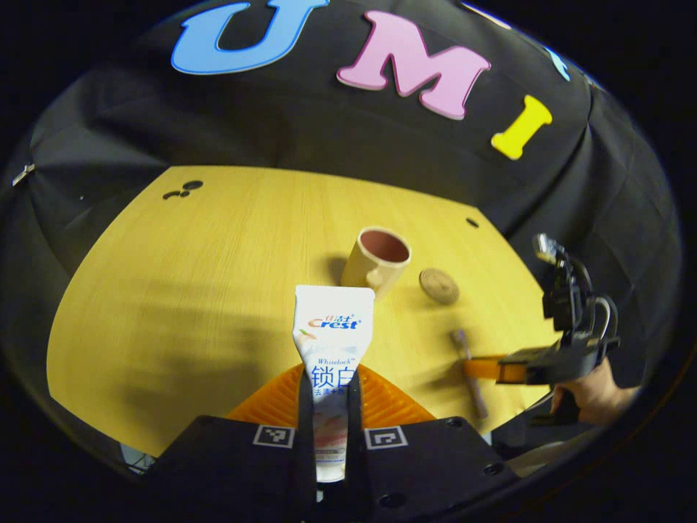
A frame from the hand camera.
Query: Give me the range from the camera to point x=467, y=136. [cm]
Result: 49.1
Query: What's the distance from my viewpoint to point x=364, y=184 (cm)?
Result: 65.5
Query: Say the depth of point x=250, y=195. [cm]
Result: 47.3
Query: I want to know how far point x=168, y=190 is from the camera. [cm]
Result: 40.9
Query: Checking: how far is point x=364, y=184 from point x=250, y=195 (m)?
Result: 0.338
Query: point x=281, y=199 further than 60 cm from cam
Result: No
